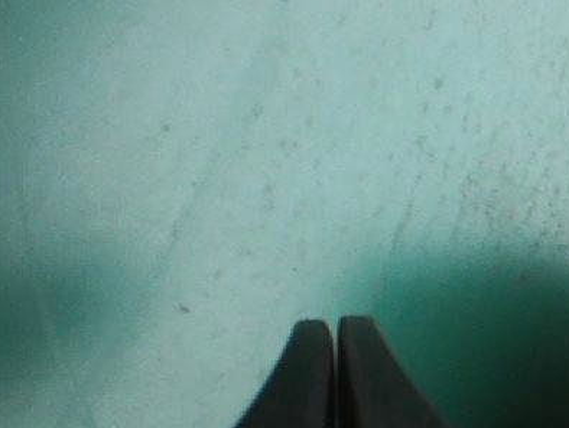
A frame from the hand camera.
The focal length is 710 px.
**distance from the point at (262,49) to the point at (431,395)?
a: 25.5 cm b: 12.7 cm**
b

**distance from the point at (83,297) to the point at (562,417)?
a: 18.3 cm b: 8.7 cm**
a

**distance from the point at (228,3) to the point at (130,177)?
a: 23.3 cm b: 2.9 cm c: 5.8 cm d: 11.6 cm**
c

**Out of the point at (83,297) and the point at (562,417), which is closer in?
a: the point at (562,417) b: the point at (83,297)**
b

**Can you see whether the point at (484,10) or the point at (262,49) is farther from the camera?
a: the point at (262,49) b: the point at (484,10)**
b

